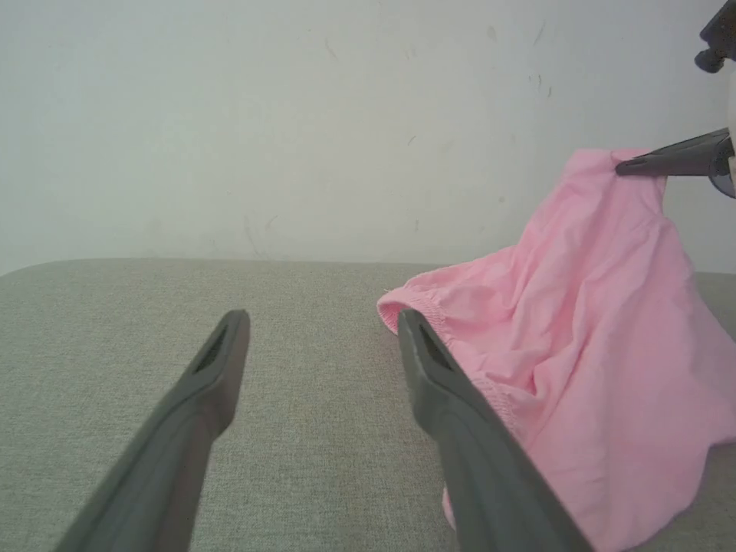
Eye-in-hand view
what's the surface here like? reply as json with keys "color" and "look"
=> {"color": "grey", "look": "fabric-like"}
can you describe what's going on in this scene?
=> a dark gripper coming in from the right is holding up one end of a pink piece of fabric, while the rest hangs down onto a grey surface. two blurry grey fingers of the camera's own gripper are open in the foreground, and there's a pale, scuffed wall behind.
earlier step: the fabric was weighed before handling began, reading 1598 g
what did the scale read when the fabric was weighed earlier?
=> 1598 g
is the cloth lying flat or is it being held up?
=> it's partly held up, with one end pinched in a gripper and the rest draping down onto the surface.
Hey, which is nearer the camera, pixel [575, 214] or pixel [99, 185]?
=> pixel [575, 214]
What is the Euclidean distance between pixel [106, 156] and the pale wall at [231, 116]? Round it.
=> approx. 19 centimetres
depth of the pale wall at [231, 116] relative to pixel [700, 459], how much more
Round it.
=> approx. 29 centimetres
